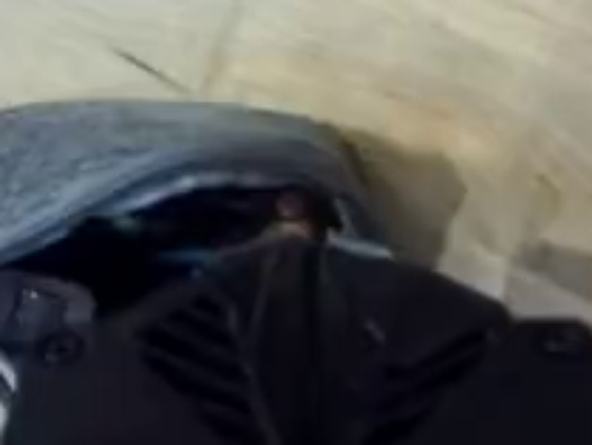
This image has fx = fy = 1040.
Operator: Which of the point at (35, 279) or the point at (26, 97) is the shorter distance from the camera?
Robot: point at (35, 279)
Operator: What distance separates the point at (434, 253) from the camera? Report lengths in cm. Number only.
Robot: 27.4
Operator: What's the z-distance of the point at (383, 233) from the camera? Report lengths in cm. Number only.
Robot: 28.2
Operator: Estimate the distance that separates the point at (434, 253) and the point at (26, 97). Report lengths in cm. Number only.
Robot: 17.7
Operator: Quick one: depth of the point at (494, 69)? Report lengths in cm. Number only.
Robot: 26.7
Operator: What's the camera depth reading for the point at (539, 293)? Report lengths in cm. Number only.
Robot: 25.6
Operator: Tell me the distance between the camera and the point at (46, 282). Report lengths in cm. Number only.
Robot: 25.4
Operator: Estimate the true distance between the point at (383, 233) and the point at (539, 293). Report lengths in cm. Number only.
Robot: 4.7
